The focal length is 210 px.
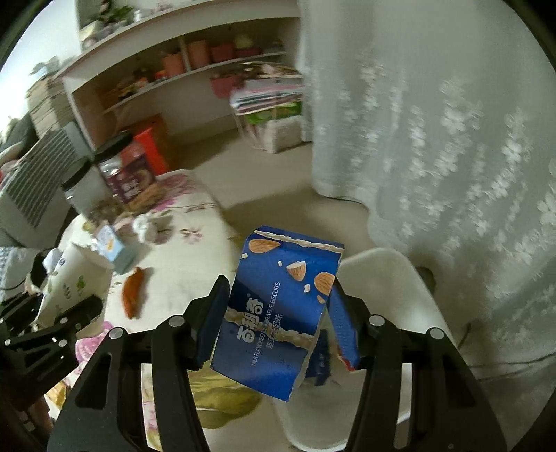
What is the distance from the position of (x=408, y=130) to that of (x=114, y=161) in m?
0.544

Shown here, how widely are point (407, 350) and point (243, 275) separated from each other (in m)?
0.094

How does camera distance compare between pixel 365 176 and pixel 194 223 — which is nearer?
pixel 194 223

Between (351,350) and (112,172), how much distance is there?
448 millimetres

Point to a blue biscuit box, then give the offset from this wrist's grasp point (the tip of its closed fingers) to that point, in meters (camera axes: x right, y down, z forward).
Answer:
[278, 313], offset (-0.001, 0.010, -0.019)

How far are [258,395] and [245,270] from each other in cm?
16.9

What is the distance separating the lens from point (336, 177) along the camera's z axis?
62.7cm

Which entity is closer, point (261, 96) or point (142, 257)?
point (142, 257)

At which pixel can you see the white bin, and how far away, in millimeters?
(389, 278), 299 millimeters

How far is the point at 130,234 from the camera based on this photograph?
14.16 inches

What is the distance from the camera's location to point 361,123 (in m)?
0.473

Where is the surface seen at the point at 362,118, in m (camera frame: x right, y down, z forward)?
(0.211, -0.274, 0.459)

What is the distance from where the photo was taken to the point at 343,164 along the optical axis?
58.5cm

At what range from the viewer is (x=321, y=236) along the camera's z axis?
0.632 m

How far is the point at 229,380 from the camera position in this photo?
0.194m

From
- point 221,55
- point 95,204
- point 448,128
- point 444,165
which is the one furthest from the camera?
point 221,55

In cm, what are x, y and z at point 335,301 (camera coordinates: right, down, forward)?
(2.8, 3.7, 9.9)

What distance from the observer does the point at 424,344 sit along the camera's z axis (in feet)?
0.193

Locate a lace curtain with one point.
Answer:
(434, 139)

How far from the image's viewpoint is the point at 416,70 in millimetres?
221
